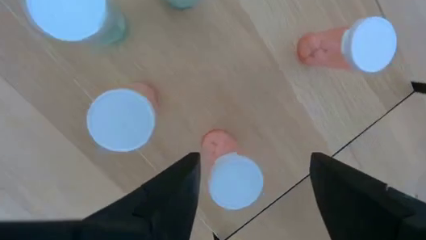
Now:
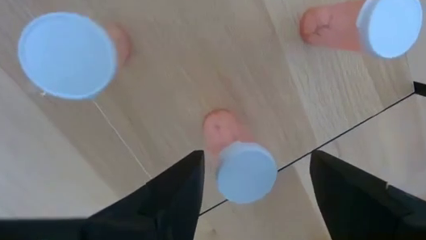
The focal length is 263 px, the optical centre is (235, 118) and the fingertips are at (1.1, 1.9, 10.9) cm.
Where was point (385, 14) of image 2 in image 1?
[363, 39]
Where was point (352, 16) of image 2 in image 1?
[337, 42]
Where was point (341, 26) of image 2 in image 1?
[330, 49]
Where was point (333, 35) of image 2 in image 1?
[325, 57]
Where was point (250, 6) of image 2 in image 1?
[250, 44]
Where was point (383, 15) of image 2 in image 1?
[362, 40]
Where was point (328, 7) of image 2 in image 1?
[318, 34]
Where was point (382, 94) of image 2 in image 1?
[383, 98]
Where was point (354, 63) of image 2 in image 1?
[350, 76]
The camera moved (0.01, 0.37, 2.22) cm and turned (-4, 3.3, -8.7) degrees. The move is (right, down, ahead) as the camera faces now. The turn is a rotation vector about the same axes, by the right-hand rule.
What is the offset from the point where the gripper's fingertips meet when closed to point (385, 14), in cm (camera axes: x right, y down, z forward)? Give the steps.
Match in image 1: (363, 39)
Lens distortion: small
Corrected for the turn = (363, 39) rotated by (4, -3.3, 8.7) degrees = (359, 40)
Disparity in x = 359 - 385 = -26 px
Pixels from centre = 359 - 235 = 124 px
Depth = (focal length · move right - pixels from centre · move ahead) / disparity = (263 · 0.01 - 124 · 2.22) / (-26) = (2.63 - 275.28) / (-26) = -272.65 / (-26) = 10.5 cm
Right of the camera = (x - centre x) · depth / focal length = (385 - 235) · 10.5 / 263 = 6.0 cm
Down from the camera = (y - centre y) · depth / focal length = (14 - 118) · 10.5 / 263 = -4.2 cm
From the fingertips = (right, down, depth) - fingertips = (6.0, -4.2, 10.5) - (1.1, 1.9, 10.9) = (4.9, -6.1, -0.4) cm
Between the fingers? no
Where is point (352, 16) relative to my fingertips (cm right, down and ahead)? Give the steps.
Match in image 1: (337, 42)
Lens distortion: small
Corrected for the turn = (337, 42) rotated by (4, -3.3, 8.7) degrees = (333, 39)
Disparity in y = 39 - 16 = 23 px
Pixels from centre = 39 - 118 = -79 px
Depth = (focal length · move down - pixels from centre · move ahead) / disparity = (263 · 0.37 - (-79) · 2.22) / 23 = (97.31 - (-175.38)) / 23 = 272.69 / 23 = 11.9 cm
Right of the camera = (x - centre x) · depth / focal length = (352 - 235) · 11.9 / 263 = 5.3 cm
Down from the camera = (y - centre y) · depth / focal length = (16 - 118) · 11.9 / 263 = -4.6 cm
From the fingertips = (right, down, depth) - fingertips = (5.3, -4.6, 11.9) - (1.1, 1.9, 10.9) = (4.2, -6.5, 1.0) cm
Between the fingers? no
